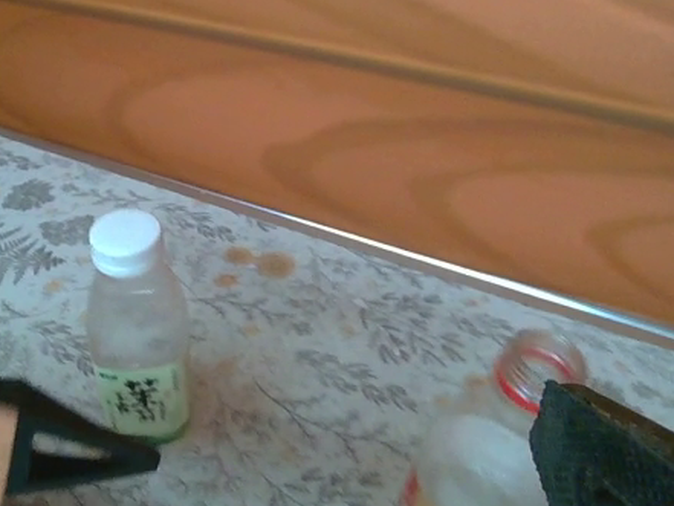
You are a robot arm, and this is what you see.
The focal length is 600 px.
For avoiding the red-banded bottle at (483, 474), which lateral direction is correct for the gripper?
left
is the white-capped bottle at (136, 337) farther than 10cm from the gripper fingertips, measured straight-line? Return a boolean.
true
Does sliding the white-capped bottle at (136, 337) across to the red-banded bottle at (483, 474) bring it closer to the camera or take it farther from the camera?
closer
